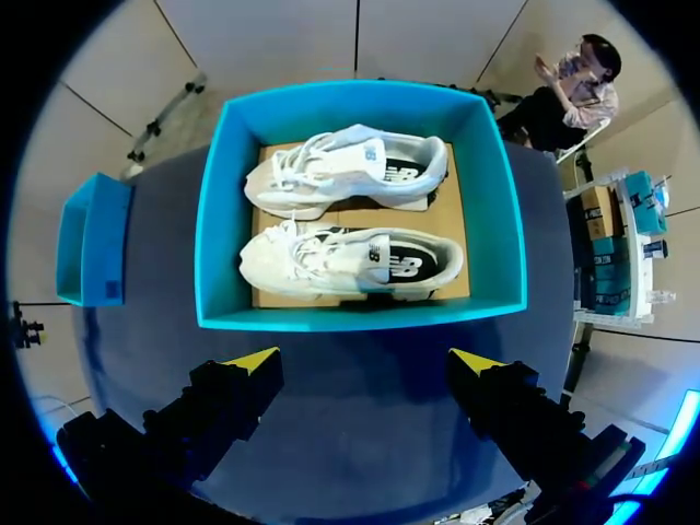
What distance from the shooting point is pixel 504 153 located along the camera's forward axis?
22.8 cm

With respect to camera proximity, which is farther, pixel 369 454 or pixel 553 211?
pixel 553 211

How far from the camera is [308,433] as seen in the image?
0.328 m

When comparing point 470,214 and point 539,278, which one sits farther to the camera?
point 539,278

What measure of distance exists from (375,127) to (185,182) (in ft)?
1.296

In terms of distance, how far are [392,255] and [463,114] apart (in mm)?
254

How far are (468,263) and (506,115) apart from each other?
108.5 centimetres

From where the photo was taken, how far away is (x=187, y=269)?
33.5 centimetres

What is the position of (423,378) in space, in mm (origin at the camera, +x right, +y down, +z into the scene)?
(98, 183, 344)

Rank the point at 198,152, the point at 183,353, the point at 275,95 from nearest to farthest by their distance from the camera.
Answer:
the point at 275,95 → the point at 183,353 → the point at 198,152

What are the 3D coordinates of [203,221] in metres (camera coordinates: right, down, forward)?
(-0.180, -0.053, 0.207)

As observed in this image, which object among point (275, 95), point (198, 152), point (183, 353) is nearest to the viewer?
point (275, 95)

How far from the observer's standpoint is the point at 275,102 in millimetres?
237

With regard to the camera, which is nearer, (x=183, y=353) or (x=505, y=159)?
(x=505, y=159)

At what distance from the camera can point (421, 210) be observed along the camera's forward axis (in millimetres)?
345

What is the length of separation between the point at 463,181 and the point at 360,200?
17.9 centimetres

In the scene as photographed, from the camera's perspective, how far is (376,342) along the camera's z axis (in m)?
0.344

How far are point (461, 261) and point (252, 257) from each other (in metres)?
0.253

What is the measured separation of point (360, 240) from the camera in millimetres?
250

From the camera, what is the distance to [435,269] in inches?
11.79

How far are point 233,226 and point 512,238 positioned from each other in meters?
0.363

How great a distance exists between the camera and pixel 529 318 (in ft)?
1.185

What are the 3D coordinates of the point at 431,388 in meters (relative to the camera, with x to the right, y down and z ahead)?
(0.113, 0.205, 0.344)
